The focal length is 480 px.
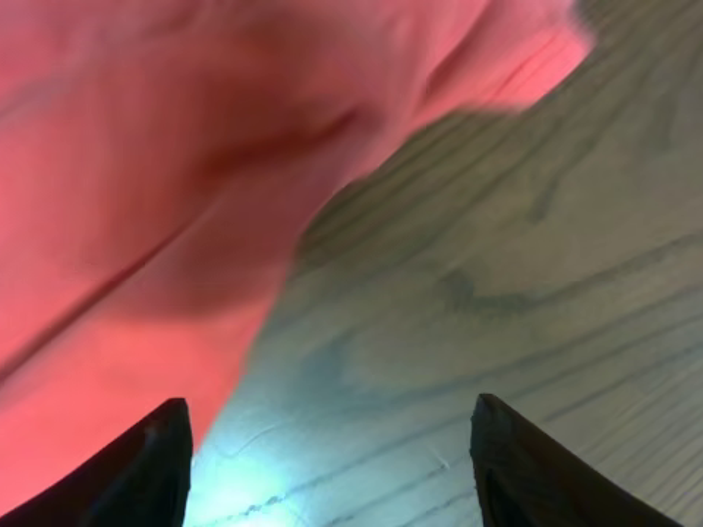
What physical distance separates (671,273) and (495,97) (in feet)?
0.397

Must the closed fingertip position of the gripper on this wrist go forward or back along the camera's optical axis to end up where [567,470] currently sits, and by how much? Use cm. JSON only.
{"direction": "back", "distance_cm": 2.9}

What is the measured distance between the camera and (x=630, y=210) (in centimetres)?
23.3

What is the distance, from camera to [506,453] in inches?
3.10

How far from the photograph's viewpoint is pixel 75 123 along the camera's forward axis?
0.621 ft

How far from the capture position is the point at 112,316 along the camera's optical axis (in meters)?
0.192

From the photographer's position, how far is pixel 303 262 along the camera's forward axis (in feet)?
0.679

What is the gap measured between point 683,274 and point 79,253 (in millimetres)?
278

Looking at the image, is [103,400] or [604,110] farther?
[604,110]

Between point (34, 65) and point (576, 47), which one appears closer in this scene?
point (34, 65)

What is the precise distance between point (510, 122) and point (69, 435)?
0.236 meters

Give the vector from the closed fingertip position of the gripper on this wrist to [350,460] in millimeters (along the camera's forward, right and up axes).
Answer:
(115, 4, -53)

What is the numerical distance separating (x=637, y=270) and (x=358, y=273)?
0.447 feet

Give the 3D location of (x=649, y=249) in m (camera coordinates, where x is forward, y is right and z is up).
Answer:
(0.234, 0.143, 0.007)

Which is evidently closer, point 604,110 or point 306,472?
point 306,472

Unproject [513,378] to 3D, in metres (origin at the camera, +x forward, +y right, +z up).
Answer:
(0.223, 0.074, -0.053)

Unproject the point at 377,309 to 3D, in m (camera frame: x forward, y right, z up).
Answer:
(0.212, 0.011, -0.020)

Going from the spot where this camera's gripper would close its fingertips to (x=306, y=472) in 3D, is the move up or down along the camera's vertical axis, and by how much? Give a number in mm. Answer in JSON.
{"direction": "down", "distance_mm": 57}

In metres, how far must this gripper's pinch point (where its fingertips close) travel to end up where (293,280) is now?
0.116

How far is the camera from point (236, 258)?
0.659 feet

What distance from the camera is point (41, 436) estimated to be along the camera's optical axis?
0.188m

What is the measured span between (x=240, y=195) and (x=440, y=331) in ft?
0.351

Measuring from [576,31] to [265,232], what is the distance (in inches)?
6.87

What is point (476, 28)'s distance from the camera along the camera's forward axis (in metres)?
0.219

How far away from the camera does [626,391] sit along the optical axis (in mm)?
232
